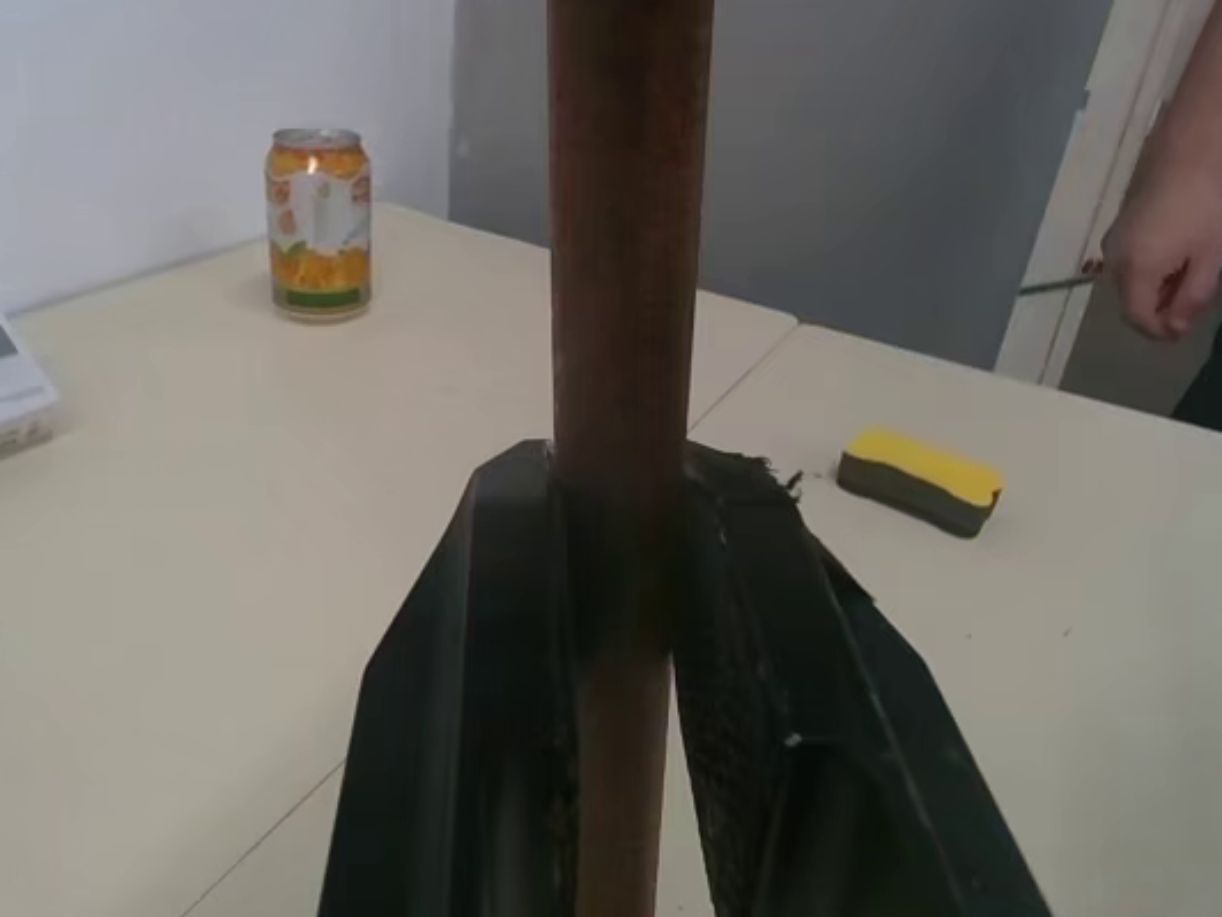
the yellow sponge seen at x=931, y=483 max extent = 2.6in
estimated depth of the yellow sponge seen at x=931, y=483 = 15.7in
